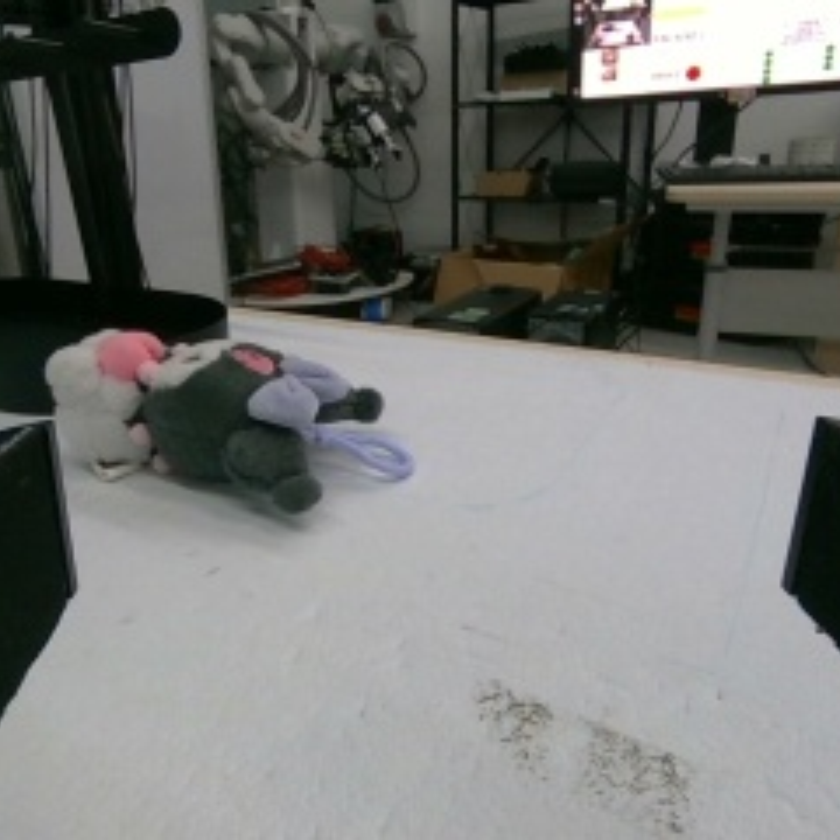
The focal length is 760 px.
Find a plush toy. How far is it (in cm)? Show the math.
Location: (208, 411)
Edge pixels: (51, 375), (411, 462)
Apparent size = √((411 - 51)² + (462 - 375)²) = 370 px
Actual size ≈ 15.1 cm
Distance = focal length · actual size / apparent size = 760 · 15.1 / 370 = 31.0 cm
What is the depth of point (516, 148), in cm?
325.7
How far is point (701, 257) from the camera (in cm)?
261.5
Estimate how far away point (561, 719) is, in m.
0.180
